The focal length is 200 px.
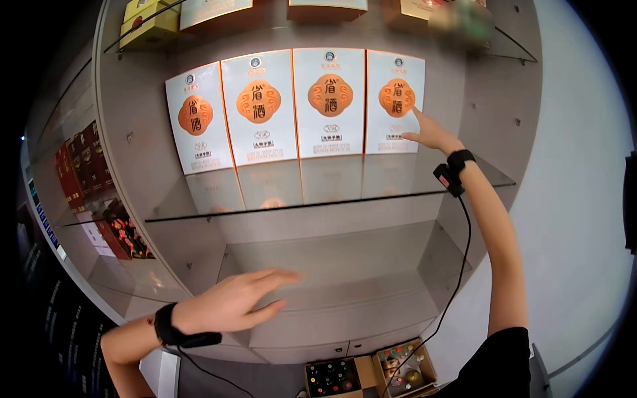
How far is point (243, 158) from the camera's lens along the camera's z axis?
49.8 centimetres

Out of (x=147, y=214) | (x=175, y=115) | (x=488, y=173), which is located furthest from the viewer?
(x=488, y=173)

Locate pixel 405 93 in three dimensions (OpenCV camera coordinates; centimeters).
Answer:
(20.4, -29.2, 46.4)

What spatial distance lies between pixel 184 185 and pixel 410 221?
2.991 ft

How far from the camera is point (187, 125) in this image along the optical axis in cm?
41.2

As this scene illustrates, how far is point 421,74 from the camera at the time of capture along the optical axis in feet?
1.431

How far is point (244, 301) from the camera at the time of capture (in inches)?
7.49

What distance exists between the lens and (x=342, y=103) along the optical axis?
1.508 feet

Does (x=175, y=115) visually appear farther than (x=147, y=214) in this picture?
Yes

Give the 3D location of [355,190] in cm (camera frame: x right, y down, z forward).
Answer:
(7.9, -3.7, 61.4)

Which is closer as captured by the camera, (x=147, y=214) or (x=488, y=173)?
(x=147, y=214)

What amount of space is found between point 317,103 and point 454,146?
32.2 centimetres

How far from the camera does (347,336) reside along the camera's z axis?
0.821 meters

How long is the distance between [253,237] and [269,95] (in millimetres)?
529

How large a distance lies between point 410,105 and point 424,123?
167mm

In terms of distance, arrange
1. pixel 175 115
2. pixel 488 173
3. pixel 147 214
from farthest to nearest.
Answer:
1. pixel 488 173
2. pixel 175 115
3. pixel 147 214

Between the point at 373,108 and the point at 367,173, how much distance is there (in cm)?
19.2

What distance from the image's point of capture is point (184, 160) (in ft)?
1.535

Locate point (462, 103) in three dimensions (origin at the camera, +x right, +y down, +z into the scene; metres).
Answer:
(0.532, -0.397, 0.614)

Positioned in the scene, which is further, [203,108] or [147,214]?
[203,108]

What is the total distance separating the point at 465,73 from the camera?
535 mm

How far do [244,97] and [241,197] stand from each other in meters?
0.282

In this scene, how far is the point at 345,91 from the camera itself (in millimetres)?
443
